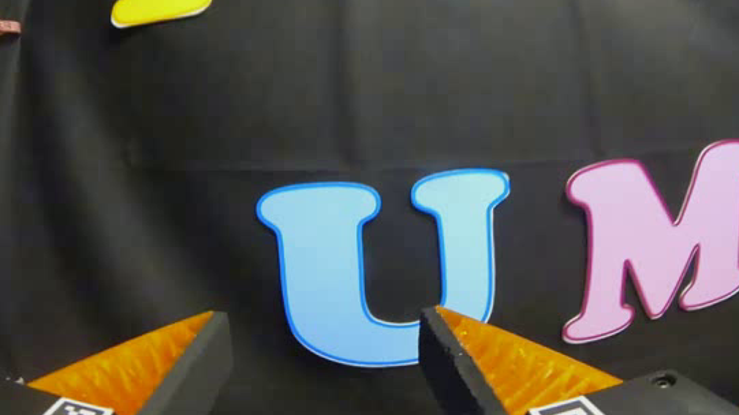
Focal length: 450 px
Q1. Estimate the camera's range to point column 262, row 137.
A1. 54.6 cm

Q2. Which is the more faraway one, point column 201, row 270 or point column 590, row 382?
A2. point column 201, row 270

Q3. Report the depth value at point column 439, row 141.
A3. 54.0 cm

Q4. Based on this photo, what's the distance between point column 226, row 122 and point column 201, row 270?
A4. 23.4 cm

